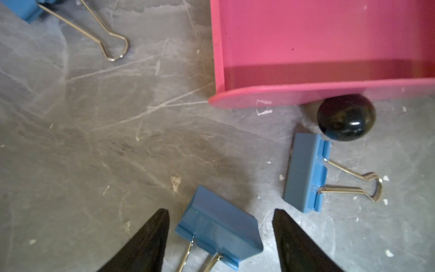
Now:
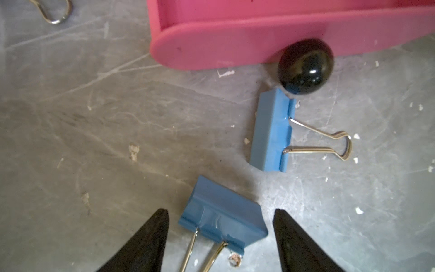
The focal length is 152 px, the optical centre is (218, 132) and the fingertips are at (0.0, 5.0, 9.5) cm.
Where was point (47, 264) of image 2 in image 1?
out of view
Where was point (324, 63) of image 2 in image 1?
[366, 115]
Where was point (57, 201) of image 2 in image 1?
[100, 227]
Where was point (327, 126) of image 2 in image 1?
[357, 166]
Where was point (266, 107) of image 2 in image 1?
[304, 149]
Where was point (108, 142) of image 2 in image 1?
[152, 172]
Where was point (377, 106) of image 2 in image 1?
[405, 150]
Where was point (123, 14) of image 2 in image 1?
[173, 53]
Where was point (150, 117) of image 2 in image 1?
[192, 150]
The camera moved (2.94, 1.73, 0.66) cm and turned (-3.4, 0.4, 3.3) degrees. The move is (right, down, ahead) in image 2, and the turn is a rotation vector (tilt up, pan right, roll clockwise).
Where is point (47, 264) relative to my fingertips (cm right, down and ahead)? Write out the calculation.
Same point in image 1: out of view, so can't triangulate
Estimated depth ≈ 10.2 cm
Right of the camera ≈ -11.5 cm
Down from the camera ≈ 8.4 cm
Offset = (right, down, depth) - fingertips = (-11.5, 8.4, 10.2) - (0.0, 5.0, 9.5) = (-11.5, 3.4, 0.7) cm
Would closing now pinch that exact spot? no
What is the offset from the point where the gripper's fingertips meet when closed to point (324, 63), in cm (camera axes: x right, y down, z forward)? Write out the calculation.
Same point in image 1: (366, 115)
Lens distortion: small
Without the rotation = (366, 115) rotated by (3.4, -0.4, -3.3) degrees = (364, 97)
Parallax in x = 364 - 324 = 40 px
Pixels from centre = 364 - 218 = 146 px
Depth = (focal length · move right - pixels from centre · move ahead) / parallax = (152 · 2.94 - 146 · 0.66) / 40 = (446.88 - 96.36) / 40 = 350.52 / 40 = 8.8 cm
Right of the camera ≈ 6.1 cm
Down from the camera ≈ -3.7 cm
Offset = (right, down, depth) - fingertips = (6.1, -3.7, 8.8) - (0.0, 5.0, 9.5) = (6.1, -8.7, -0.7) cm
Would closing now pinch that exact spot? no
